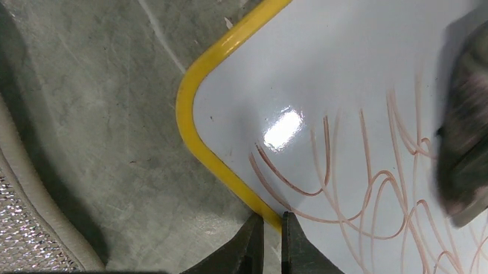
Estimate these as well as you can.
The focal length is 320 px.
The lateral shift required before the jaws line up with the limp grey cloth strip at pixel (x=26, y=237) is nine centimetres left.
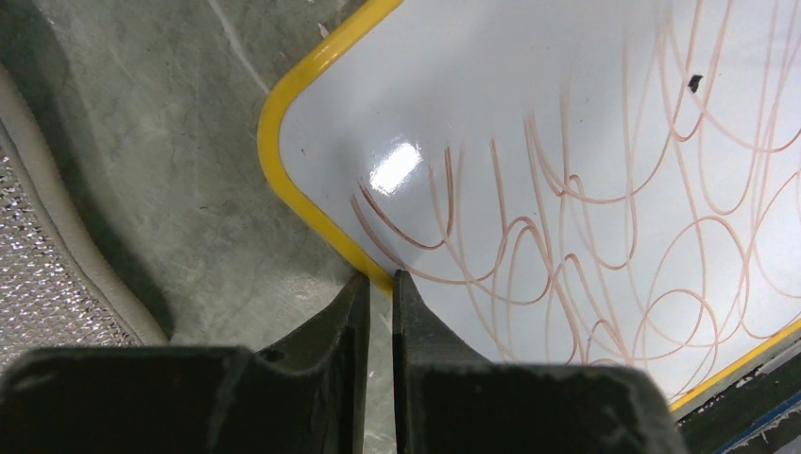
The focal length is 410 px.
The lateral shift required before the jaws line up with the limp grey cloth strip at pixel (x=24, y=146) is eight centimetres left.
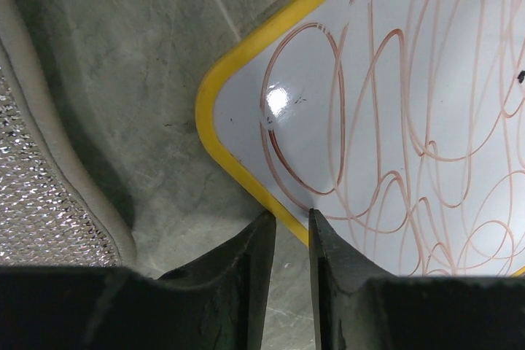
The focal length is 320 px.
The lateral shift required before the jaws line up with the limp grey cloth strip at pixel (x=15, y=54) is seven centimetres left.
